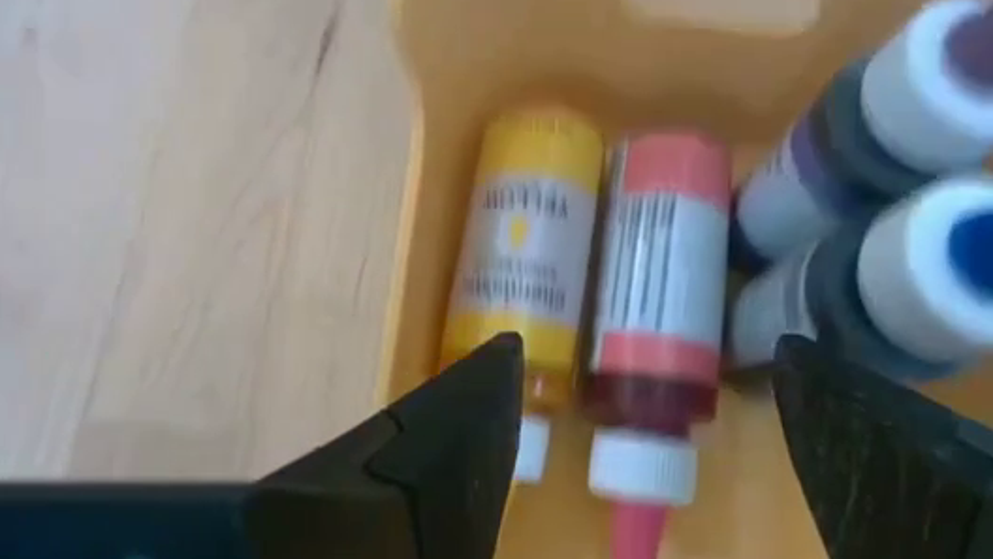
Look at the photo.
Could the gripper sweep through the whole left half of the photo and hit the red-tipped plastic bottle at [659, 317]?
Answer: No
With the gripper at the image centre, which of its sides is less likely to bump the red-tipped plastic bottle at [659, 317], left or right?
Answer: Left
